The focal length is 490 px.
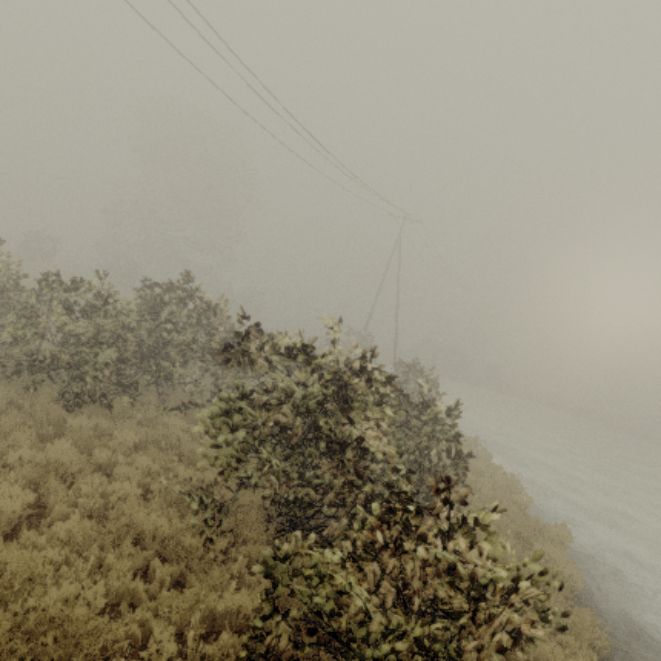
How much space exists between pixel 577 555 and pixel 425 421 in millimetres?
5819

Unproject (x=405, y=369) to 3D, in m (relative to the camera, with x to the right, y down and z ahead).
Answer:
(3.02, 1.67, 19.88)

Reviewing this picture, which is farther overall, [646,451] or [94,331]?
[646,451]

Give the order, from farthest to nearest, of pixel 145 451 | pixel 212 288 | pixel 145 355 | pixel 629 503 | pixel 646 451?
pixel 212 288 → pixel 646 451 → pixel 629 503 → pixel 145 355 → pixel 145 451

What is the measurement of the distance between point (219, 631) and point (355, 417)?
10.9ft

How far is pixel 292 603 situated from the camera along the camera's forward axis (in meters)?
6.19

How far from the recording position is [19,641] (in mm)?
4236

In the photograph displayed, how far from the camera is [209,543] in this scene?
657cm

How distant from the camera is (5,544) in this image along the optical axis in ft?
19.0

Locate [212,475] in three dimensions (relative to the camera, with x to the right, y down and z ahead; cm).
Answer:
(-225, 281, 923)

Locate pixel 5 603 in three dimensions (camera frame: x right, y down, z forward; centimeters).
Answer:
(-349, 295, 509)

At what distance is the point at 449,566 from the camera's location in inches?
147

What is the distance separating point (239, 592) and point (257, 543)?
2.71ft

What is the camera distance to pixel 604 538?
14336 mm

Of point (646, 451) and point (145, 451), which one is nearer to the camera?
point (145, 451)

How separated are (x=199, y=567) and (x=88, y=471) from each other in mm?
3057

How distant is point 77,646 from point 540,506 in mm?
14524

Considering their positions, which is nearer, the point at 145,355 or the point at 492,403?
the point at 145,355

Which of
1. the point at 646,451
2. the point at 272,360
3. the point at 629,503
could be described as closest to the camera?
the point at 272,360
